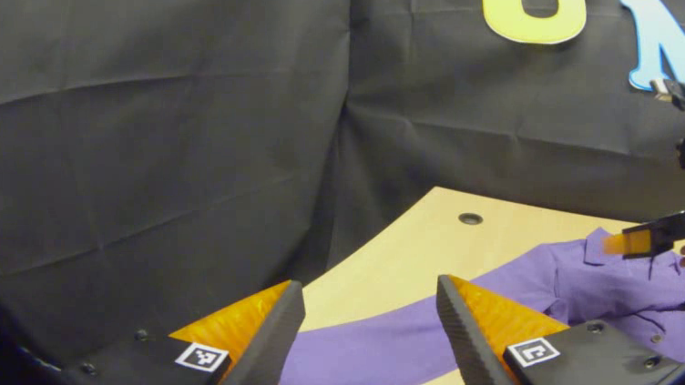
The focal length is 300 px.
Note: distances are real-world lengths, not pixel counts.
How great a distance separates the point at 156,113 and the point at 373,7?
0.90 metres

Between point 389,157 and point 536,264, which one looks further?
point 389,157

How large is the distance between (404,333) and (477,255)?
0.776 ft

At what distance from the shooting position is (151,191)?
25.47 inches

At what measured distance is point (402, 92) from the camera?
0.93 metres

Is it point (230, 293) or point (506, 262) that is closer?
point (506, 262)

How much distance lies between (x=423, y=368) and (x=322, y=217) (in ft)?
3.22

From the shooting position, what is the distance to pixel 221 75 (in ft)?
2.36

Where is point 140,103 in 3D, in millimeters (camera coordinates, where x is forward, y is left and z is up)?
(567, 511, 224)

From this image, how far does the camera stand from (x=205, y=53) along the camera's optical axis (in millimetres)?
657

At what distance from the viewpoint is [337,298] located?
40.0cm

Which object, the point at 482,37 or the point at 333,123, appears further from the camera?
the point at 333,123

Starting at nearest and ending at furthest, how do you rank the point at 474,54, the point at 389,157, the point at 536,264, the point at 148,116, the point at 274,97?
the point at 536,264
the point at 148,116
the point at 474,54
the point at 274,97
the point at 389,157

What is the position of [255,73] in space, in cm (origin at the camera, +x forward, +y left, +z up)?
(80.3, 27.8, 40.7)

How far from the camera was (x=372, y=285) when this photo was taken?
42.9 centimetres

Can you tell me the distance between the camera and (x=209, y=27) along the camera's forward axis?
0.63m

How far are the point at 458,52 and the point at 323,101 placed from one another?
1.770 feet

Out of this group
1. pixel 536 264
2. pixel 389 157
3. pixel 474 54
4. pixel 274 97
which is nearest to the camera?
pixel 536 264

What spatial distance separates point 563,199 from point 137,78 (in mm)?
1183

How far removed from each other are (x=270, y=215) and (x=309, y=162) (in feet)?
0.88

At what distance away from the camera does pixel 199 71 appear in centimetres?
66.5

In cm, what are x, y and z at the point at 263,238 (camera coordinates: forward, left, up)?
(99.1, 27.6, -18.7)

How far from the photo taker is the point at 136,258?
0.63 metres
